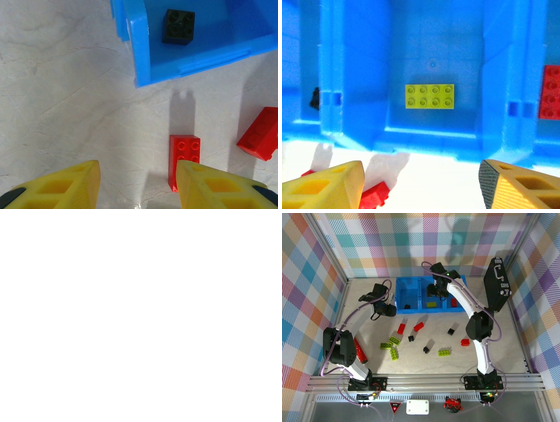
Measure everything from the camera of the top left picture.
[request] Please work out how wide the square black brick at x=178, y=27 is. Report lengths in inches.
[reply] 1.3 inches
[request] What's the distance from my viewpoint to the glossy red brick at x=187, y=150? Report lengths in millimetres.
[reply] 193 millimetres
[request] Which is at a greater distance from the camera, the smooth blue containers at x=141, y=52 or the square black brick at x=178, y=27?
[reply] the square black brick
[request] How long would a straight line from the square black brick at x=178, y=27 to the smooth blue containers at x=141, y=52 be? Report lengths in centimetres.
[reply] 9.5 centimetres
